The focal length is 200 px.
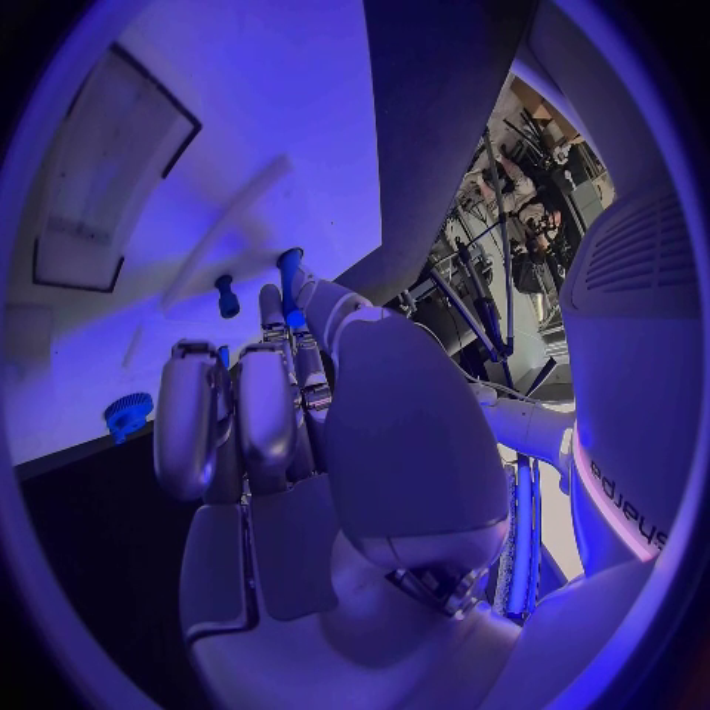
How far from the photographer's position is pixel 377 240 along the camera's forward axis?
0.217 meters

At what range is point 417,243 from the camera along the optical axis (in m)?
0.306

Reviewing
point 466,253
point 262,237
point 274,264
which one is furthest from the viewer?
point 466,253

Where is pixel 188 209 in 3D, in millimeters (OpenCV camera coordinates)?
(-73, -52, 63)

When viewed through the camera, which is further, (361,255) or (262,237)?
(361,255)

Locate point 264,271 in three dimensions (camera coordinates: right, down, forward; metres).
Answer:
(-0.063, -0.049, 0.135)

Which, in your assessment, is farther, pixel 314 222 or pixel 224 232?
pixel 314 222

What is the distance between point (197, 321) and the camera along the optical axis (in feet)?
0.417

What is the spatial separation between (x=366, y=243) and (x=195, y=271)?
16.8 cm

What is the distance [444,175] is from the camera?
0.162 m

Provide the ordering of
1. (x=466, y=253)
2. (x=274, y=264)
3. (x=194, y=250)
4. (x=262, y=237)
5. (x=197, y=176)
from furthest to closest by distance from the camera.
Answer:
(x=466, y=253)
(x=274, y=264)
(x=262, y=237)
(x=194, y=250)
(x=197, y=176)

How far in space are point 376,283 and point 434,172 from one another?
0.729 feet

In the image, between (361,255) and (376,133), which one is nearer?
(376,133)

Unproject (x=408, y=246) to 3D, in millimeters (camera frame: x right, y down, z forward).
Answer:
(96, -139, 296)

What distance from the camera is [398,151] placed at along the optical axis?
112mm

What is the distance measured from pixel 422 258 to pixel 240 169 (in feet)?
1.332

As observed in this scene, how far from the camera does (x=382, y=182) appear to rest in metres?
0.135

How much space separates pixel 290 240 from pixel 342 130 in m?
0.067

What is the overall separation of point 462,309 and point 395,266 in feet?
1.111

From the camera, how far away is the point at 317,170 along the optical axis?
0.093 meters

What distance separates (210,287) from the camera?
0.360 ft

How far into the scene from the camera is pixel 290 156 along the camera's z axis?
7.6cm

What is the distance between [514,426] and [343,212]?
470mm
